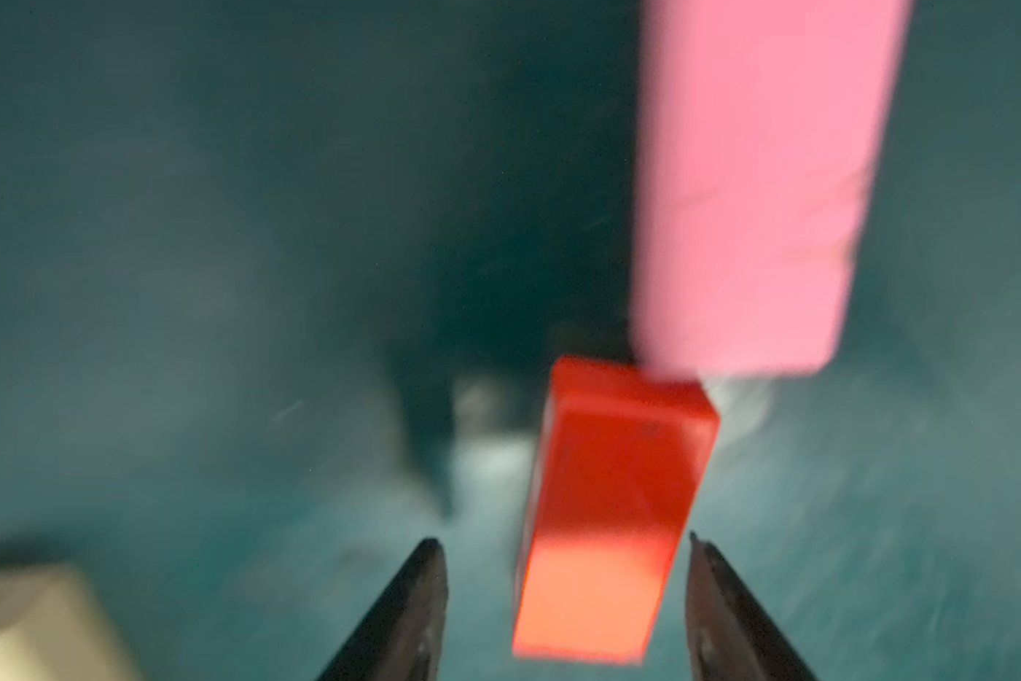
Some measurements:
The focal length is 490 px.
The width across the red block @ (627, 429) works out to 1.0 in.
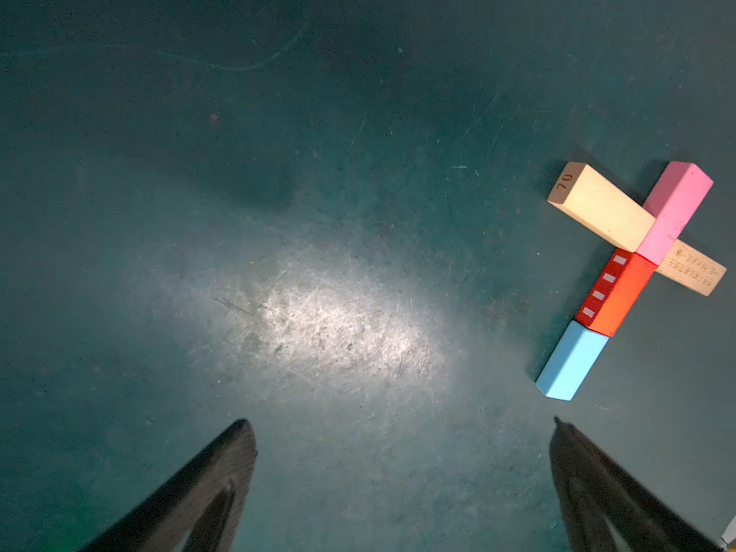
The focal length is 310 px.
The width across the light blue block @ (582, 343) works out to 1.1 in.
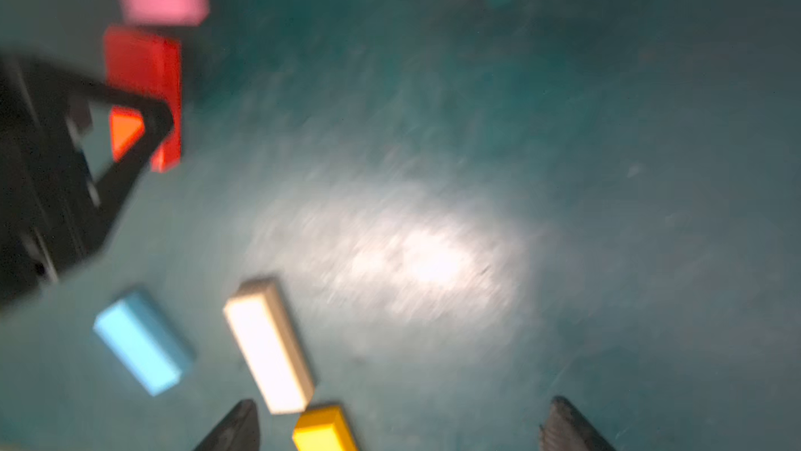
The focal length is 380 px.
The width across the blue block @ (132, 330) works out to 1.5 in.
